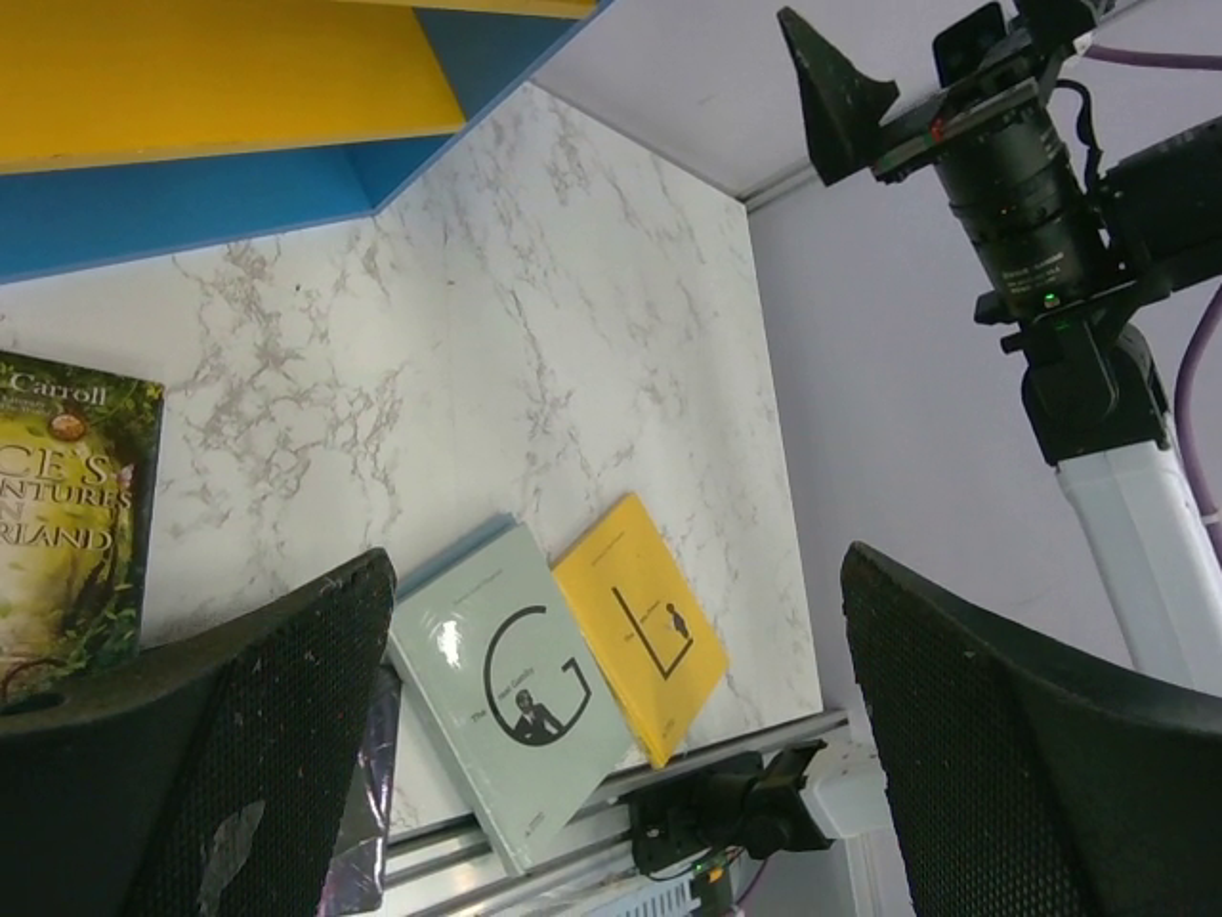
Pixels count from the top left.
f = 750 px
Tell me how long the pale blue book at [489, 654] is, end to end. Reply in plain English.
End to end, the pale blue book at [489, 654] spans about 217 mm.
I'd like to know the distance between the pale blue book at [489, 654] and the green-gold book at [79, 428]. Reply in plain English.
The Euclidean distance from the pale blue book at [489, 654] to the green-gold book at [79, 428] measures 299 mm.
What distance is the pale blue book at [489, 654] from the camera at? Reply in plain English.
The pale blue book at [489, 654] lies at roughly 558 mm from the camera.
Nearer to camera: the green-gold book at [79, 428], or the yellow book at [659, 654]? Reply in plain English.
In the comparison between the green-gold book at [79, 428] and the yellow book at [659, 654], the closer to the camera is the green-gold book.
